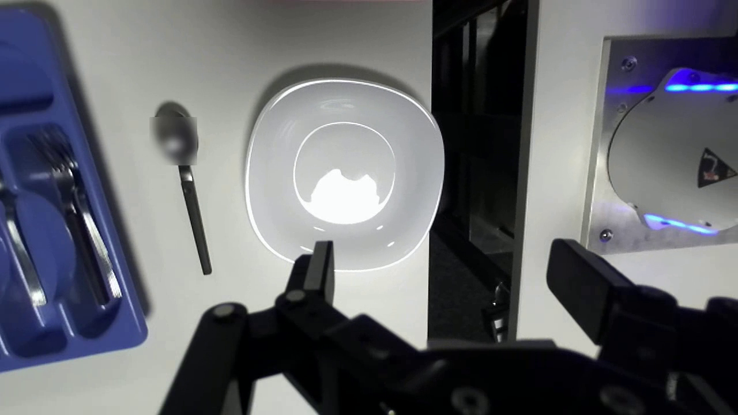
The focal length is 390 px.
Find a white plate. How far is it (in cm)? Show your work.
Location: (344, 159)
Opposite edges: (247, 156), (440, 192)
Apparent size = √((440 − 247)² + (192 − 156)²) = 196 px
True size ≈ 21.4 cm
Depth = focal length × true size ÷ apparent size = 390 × 21.4 ÷ 196 = 42.6 cm
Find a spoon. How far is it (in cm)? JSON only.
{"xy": [175, 130], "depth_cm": 40.3}
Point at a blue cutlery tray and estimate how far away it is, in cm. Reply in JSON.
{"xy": [67, 329], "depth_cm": 41.7}
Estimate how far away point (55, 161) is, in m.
0.407
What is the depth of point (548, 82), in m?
0.451
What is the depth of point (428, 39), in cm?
43.5
